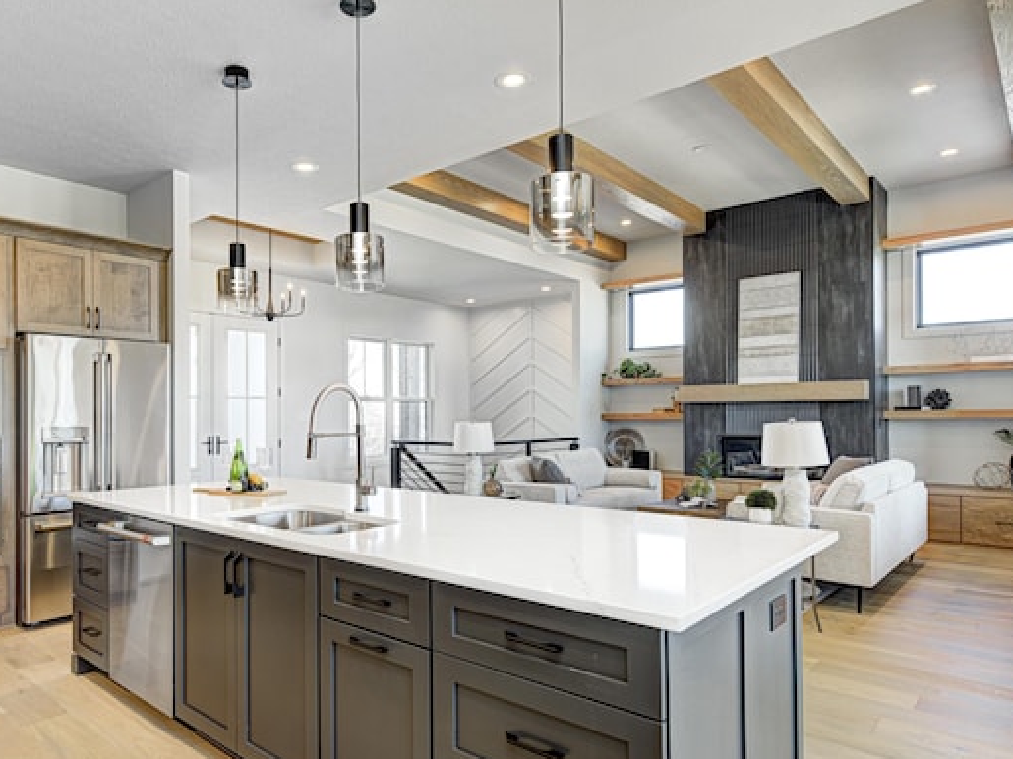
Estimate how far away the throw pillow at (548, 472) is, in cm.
626.6
